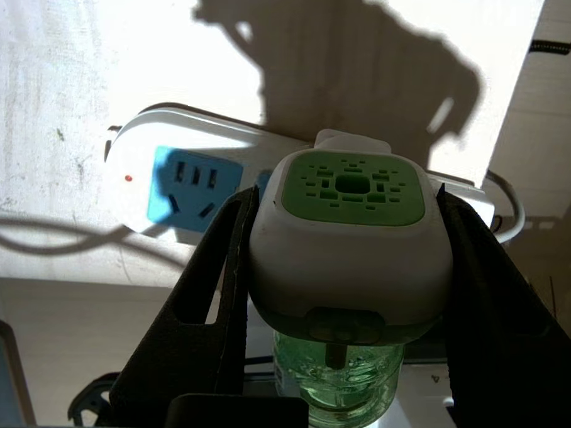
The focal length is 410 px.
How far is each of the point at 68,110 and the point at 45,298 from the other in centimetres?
115.3

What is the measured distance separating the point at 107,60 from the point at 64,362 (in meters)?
1.33

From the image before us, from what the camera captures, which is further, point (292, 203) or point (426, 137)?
point (426, 137)

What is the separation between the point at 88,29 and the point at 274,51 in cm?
7.7

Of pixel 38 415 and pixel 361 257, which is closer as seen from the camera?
pixel 361 257

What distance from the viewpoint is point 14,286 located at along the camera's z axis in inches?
44.72

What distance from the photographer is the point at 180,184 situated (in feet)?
0.60

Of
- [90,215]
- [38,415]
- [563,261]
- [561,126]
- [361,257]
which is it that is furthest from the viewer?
[38,415]

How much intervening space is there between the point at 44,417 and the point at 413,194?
1.63 meters

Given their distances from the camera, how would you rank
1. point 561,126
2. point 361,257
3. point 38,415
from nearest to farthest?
point 361,257
point 561,126
point 38,415

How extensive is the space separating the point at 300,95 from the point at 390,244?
11.1 cm

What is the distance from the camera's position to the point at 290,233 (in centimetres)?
10.2

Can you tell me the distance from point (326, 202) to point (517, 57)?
14.2 cm

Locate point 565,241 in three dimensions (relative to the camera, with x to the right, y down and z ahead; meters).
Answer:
(0.810, 0.078, 1.128)

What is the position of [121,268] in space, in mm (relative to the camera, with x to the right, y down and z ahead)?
(-88, 29, 225)

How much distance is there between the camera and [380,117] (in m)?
0.19

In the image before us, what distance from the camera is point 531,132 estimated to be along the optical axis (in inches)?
39.14

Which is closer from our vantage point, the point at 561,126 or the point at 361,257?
the point at 361,257

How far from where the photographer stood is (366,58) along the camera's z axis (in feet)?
0.60

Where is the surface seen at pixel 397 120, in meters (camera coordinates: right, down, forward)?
(0.054, -0.045, 0.195)

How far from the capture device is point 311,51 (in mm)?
181

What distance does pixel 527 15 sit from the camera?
0.582ft

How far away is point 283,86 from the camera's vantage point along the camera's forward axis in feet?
0.61
